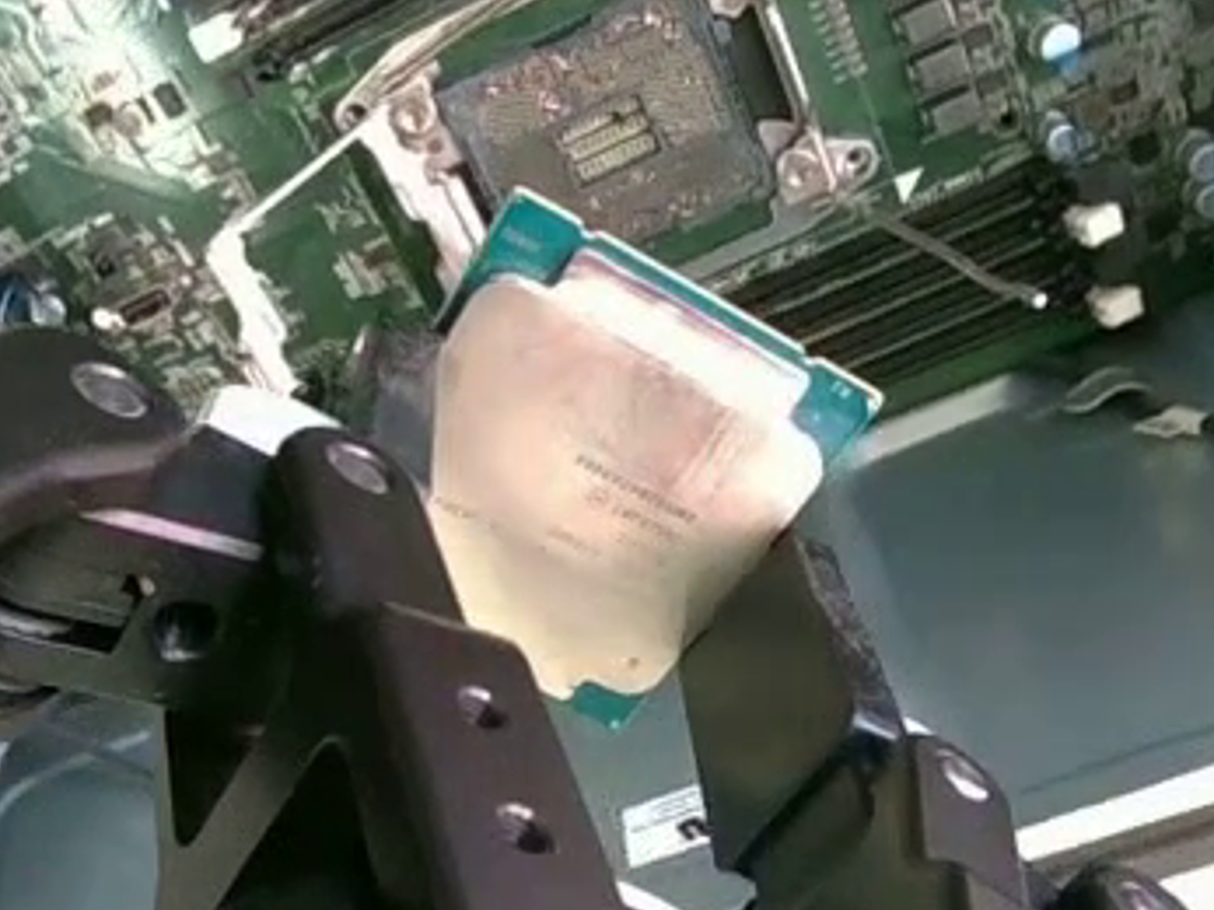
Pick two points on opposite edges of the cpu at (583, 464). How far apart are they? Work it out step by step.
True size ≈ 4.0 cm
Opposite edges: (436, 377), (749, 562)
Apparent size = √((749 − 436)² + (562 − 377)²) = 364 px
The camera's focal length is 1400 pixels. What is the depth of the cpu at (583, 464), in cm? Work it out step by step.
Distance = focal length × true size ÷ apparent size = 1400 × 4.0 ÷ 364 = 15.4 cm
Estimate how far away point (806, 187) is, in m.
0.301
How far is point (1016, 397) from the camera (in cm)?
32.5
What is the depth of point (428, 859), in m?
0.074
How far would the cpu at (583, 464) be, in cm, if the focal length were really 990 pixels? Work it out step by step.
Distance = focal length × true size ÷ apparent size = 990 × 4.0 ÷ 364 = 10.9 cm
